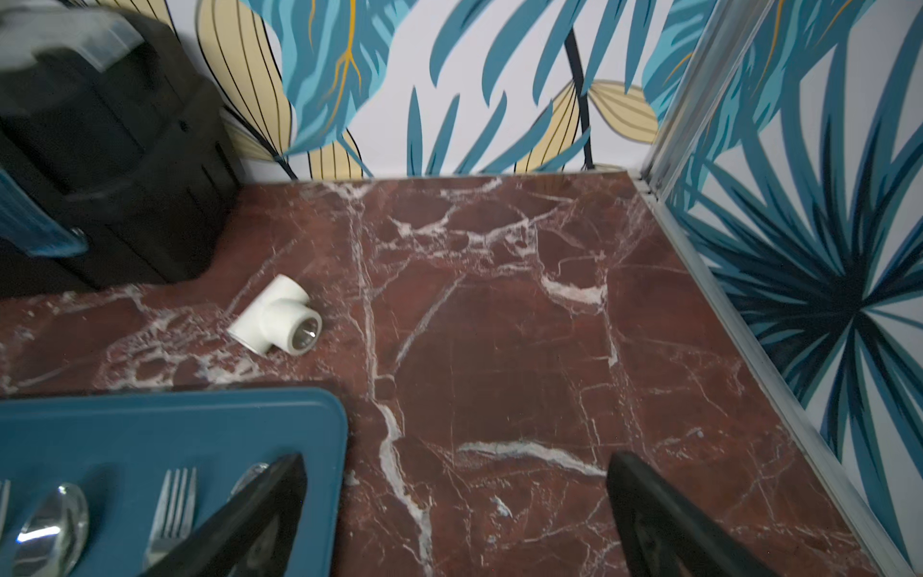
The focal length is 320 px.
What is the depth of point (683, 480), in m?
0.227
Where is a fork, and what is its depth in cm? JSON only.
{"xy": [171, 530], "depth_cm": 20.5}
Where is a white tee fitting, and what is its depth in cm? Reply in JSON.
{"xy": [277, 321], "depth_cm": 26.3}
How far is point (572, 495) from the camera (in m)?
0.222
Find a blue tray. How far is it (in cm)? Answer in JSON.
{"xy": [107, 443], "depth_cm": 23.7}
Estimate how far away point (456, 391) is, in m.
0.266
